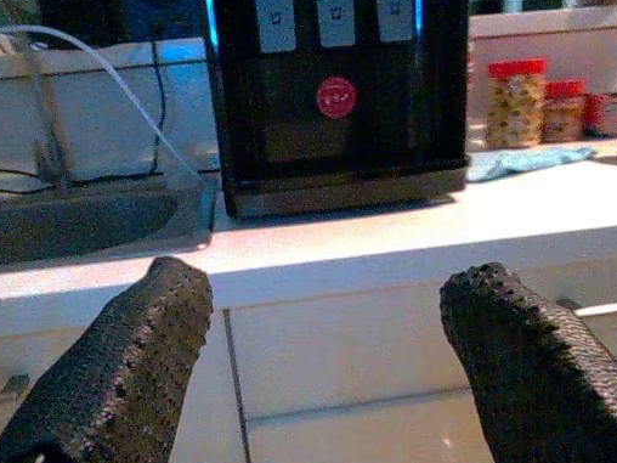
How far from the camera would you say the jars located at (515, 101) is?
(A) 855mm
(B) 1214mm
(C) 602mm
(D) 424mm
A

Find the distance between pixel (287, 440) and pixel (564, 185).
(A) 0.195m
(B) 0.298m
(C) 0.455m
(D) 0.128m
C

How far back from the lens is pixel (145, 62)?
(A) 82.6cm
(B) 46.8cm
A

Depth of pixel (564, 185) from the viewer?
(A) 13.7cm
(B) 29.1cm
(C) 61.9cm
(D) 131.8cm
C

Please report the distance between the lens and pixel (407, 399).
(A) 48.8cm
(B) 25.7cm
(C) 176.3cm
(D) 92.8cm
A

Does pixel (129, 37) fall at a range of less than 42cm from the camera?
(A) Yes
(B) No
B

